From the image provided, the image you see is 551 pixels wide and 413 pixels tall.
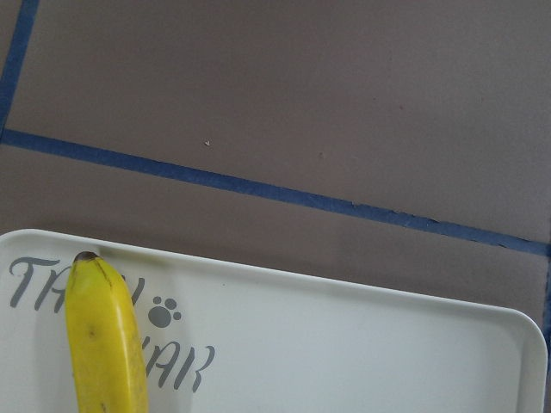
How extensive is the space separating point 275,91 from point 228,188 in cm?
7.6

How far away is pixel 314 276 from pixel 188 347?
93 mm

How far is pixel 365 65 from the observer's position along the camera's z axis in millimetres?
291

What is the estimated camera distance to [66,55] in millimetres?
256

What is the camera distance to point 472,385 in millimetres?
283

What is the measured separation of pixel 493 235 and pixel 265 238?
17.2 centimetres

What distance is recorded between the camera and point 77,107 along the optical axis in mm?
255

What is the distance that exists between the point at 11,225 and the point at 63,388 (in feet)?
0.34

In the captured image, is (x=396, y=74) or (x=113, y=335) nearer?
(x=113, y=335)

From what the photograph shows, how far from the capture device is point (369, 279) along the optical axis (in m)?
0.28

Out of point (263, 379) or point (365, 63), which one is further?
point (365, 63)

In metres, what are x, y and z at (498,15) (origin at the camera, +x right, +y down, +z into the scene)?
(0.176, -0.153, 0.314)

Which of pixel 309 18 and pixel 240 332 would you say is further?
pixel 309 18

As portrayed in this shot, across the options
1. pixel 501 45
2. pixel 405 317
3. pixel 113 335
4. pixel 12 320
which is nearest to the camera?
pixel 113 335

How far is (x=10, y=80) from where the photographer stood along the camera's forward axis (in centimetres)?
24.9

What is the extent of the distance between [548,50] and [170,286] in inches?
13.51

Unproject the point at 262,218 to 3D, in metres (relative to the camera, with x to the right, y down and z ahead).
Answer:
(-0.009, 0.007, 0.269)

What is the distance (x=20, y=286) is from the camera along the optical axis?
9.35 inches

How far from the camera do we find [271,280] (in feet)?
0.86

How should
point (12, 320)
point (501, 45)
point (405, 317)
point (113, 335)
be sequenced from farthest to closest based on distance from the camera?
point (501, 45), point (405, 317), point (12, 320), point (113, 335)

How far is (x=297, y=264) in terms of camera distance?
0.27 meters

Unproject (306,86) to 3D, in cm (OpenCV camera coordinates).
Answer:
(2.2, -8.6, 28.2)

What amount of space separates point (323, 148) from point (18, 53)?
206mm
